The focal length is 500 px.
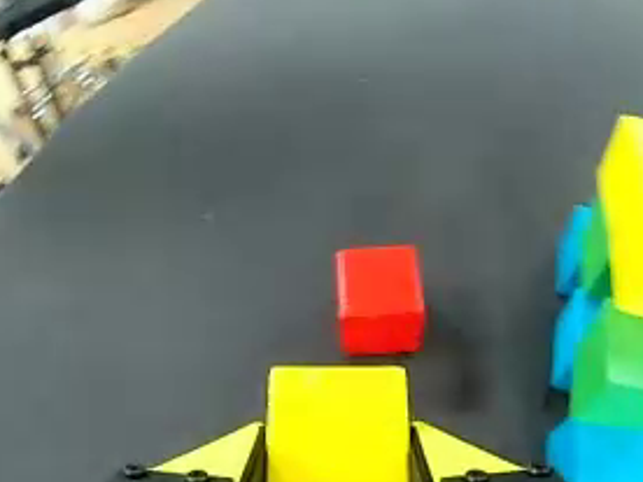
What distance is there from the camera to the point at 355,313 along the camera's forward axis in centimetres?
17.1

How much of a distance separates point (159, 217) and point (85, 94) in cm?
186.3

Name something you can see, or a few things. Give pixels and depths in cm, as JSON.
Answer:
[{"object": "yellow cube", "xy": [338, 436], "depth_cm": 10.0}]

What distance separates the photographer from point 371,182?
0.256 m

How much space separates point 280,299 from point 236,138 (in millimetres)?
121

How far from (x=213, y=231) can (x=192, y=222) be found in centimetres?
1.4

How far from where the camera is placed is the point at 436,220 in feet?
0.774

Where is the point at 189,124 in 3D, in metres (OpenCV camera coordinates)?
(-0.086, -0.075, 0.305)

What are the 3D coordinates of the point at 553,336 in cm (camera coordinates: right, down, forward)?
(9.7, 4.0, 18.9)

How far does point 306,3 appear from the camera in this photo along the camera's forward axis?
422 mm

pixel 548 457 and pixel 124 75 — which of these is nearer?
pixel 548 457

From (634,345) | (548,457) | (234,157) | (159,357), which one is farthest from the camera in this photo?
(234,157)

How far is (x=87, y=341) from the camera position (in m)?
0.204

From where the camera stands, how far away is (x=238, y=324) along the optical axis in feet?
0.673

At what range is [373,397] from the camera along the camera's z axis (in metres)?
0.109

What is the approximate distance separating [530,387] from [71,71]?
2382 millimetres

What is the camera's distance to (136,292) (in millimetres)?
220

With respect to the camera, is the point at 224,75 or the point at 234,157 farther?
the point at 224,75
